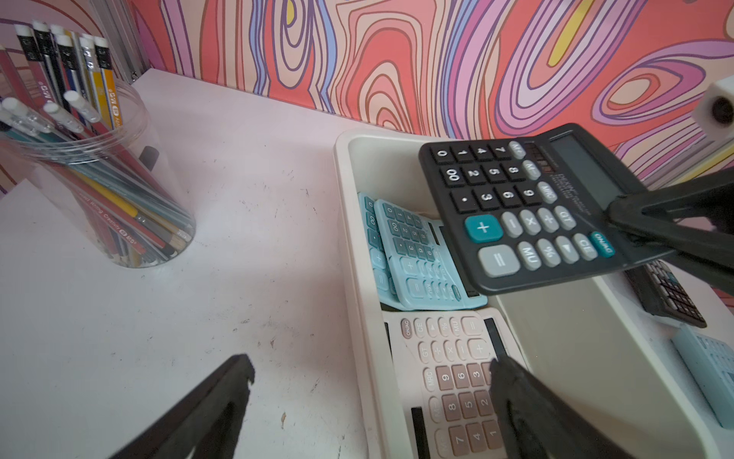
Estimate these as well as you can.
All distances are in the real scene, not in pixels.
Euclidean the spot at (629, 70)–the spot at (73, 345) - 35.0 inches
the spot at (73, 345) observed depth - 8.7 inches
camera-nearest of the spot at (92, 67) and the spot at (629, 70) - The spot at (92, 67)
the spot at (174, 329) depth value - 9.6 inches
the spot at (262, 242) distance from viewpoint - 12.5 inches
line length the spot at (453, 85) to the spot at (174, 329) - 22.4 inches
